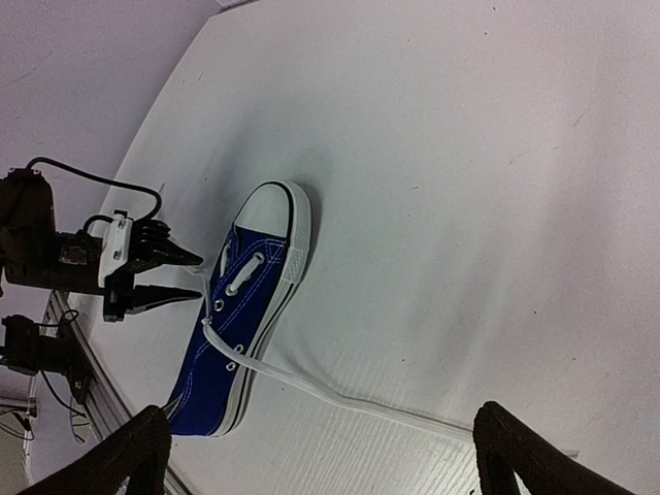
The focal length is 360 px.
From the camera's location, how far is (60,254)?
26.4cm

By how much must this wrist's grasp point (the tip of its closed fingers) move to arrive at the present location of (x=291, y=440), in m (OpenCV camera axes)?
(-0.028, 0.110, 0.174)

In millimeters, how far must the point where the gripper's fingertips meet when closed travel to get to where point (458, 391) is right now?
158

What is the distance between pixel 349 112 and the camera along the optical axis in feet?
1.12

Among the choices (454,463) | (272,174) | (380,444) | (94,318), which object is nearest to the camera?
(454,463)

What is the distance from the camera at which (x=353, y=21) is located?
0.39 m

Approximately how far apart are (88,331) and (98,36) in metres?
0.58

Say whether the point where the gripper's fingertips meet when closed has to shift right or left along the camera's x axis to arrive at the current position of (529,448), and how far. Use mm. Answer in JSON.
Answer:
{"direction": "right", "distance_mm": 46}

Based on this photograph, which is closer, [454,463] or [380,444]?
[454,463]

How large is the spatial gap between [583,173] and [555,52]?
128 millimetres

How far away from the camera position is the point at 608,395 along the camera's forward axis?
0.16 metres

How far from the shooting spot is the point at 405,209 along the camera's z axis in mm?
278

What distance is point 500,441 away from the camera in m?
0.08

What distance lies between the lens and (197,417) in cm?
26.6

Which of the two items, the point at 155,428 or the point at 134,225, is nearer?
the point at 155,428

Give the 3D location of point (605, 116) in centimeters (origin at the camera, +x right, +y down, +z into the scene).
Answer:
(22.2, -10.4, 20.4)

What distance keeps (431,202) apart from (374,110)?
11.9 cm

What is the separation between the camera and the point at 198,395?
262 millimetres

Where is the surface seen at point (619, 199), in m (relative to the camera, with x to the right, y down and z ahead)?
(0.208, -0.034, 0.188)

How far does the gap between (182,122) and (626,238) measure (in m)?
0.60

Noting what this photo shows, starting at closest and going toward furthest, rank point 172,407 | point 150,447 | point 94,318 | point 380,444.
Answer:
point 150,447, point 380,444, point 172,407, point 94,318

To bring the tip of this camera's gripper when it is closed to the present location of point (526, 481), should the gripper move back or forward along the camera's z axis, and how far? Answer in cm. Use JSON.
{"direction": "back", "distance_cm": 3.2}

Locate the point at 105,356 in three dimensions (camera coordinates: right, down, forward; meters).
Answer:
(-0.339, 0.169, 0.467)

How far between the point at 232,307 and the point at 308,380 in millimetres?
86

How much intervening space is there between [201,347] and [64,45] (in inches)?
25.99

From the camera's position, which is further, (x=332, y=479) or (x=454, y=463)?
(x=332, y=479)

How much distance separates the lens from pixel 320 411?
0.26 metres
